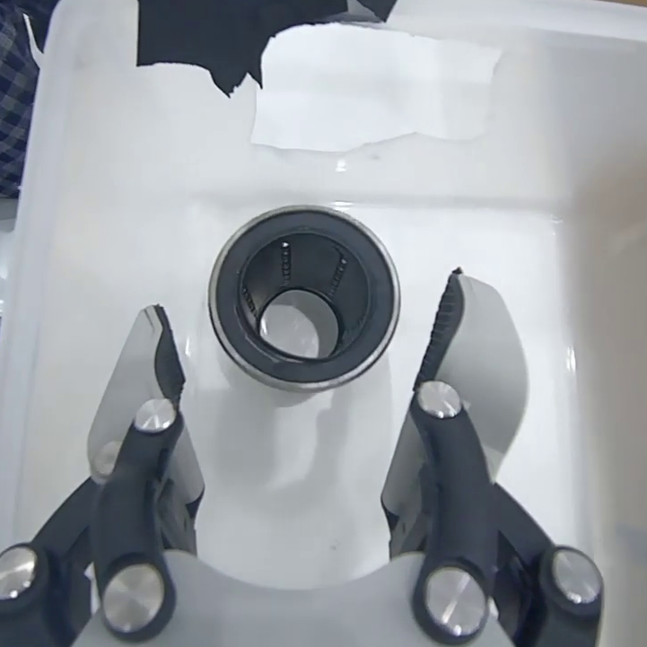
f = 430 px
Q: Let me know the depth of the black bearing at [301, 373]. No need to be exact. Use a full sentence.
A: Along the camera's viewing axis, the black bearing at [301, 373] is 11 cm out.
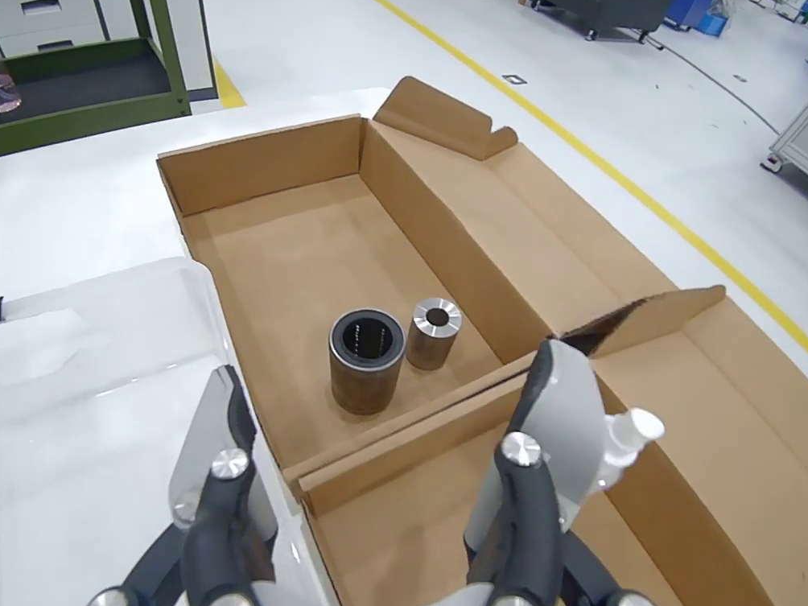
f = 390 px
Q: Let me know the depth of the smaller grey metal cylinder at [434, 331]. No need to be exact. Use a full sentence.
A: Along the camera's viewing axis, the smaller grey metal cylinder at [434, 331] is 29 cm out.
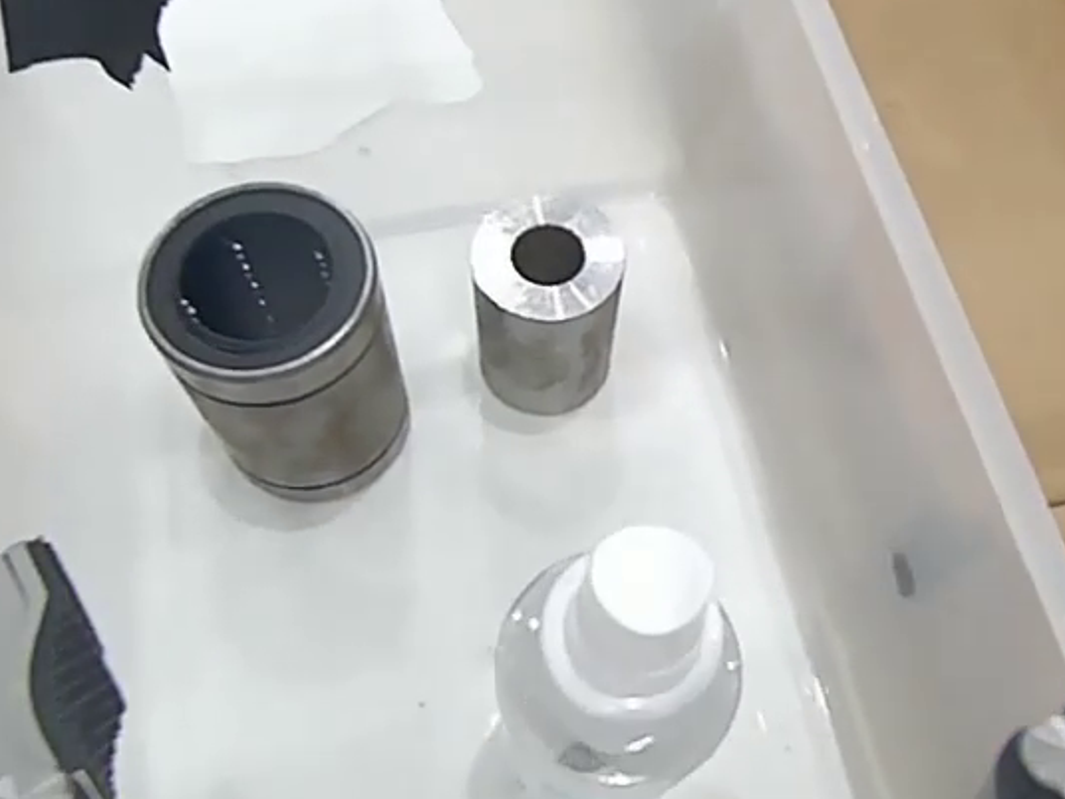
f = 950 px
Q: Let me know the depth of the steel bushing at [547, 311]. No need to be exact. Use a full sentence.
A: Along the camera's viewing axis, the steel bushing at [547, 311] is 23 cm out.
